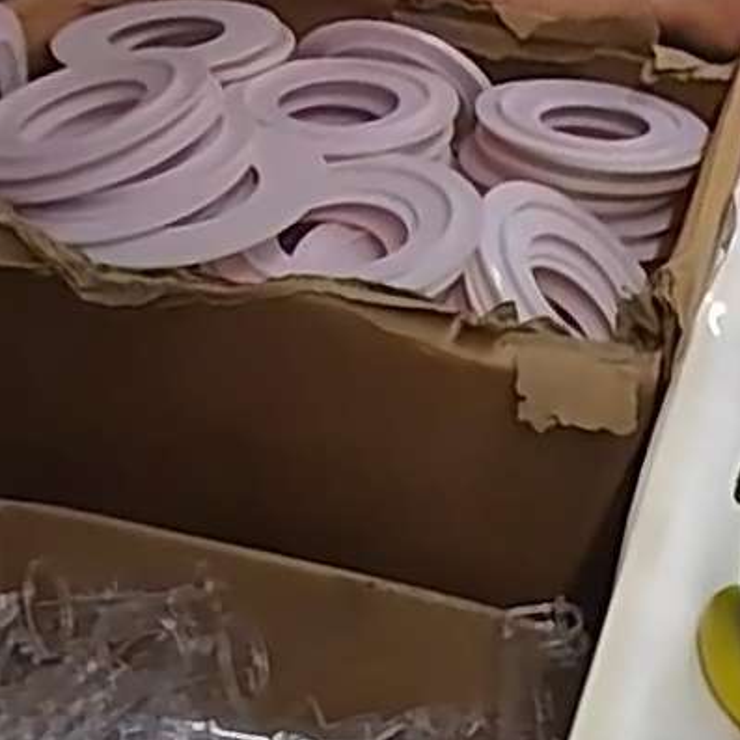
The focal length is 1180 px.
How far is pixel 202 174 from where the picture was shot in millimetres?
863

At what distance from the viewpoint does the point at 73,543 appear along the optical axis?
83.8cm

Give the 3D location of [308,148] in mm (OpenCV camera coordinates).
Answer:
(-48, -176, 977)

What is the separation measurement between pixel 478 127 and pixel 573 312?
21.7 cm

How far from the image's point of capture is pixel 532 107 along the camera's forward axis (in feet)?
3.463

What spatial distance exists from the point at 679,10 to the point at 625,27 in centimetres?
11.3

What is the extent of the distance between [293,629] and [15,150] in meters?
0.398

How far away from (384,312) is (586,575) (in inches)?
9.57

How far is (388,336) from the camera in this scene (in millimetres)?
769

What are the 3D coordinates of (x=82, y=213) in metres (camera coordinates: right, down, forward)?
(-0.197, -0.106, 0.849)

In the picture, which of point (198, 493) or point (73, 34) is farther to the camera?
point (73, 34)

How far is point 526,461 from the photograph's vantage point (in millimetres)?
803

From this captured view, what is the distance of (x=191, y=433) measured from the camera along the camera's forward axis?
857 mm

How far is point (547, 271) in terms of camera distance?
3.041ft

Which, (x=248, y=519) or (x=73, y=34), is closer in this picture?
(x=248, y=519)

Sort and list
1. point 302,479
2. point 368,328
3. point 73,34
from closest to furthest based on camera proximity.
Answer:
point 368,328, point 302,479, point 73,34

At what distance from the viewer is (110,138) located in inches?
34.01

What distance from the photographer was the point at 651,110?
3.509ft

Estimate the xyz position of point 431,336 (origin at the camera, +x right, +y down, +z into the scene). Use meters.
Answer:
(0.040, -0.021, 0.772)

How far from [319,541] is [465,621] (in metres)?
0.147

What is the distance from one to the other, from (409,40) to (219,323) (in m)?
0.431

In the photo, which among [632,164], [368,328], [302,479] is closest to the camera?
[368,328]

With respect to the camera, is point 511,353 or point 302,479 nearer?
point 511,353
